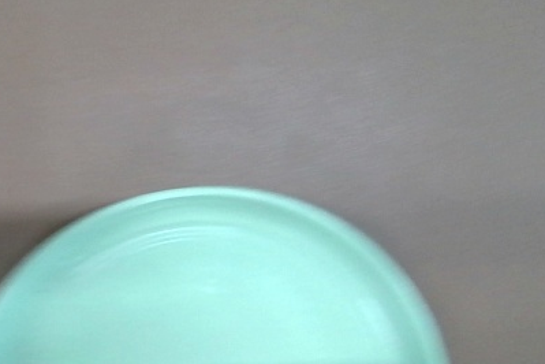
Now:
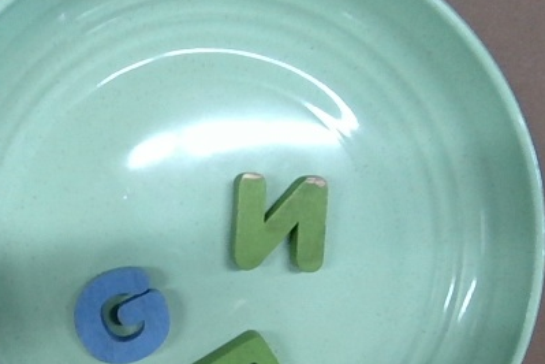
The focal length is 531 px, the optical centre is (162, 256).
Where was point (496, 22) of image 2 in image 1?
[439, 262]
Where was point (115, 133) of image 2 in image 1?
[140, 314]
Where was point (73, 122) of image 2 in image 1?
[109, 302]
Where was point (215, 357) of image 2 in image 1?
out of view
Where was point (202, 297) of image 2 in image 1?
out of view
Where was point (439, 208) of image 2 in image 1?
out of view
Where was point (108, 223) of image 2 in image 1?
out of view
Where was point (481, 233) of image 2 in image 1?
out of view
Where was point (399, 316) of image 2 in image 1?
out of view
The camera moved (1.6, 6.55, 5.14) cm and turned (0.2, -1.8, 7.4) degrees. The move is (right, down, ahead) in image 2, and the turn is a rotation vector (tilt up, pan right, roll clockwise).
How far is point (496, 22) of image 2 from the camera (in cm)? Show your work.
In image 1: (439, 262)
Lens distortion: small
With the camera's turn undone = (439, 262) rotated by (-0.2, 1.8, -7.4) degrees = (459, 227)
Parallax in y = 227 - 22 = 205 px
Pixels from centre = 227 - 256 = -29 px
Depth = (focal length × move down - pixels from centre × move ahead) / parallax = (531 × 6.55 - (-29) × 5.14) / 205 = (3478.05 - (-149.06)) / 205 = 3627.11 / 205 = 17.7 cm
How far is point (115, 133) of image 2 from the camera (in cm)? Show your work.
In image 1: (140, 314)
Lens distortion: small
With the camera's turn undone = (140, 314) rotated by (-0.2, 1.8, -7.4) degrees = (164, 317)
Parallax in y = 317 - 133 = 184 px
Pixels from centre = 317 - 256 = 61 px
Depth = (focal length × move down - pixels from centre × move ahead) / parallax = (531 × 6.55 - 61 × 5.14) / 184 = (3478.05 - 313.54) / 184 = 3164.51 / 184 = 17.2 cm
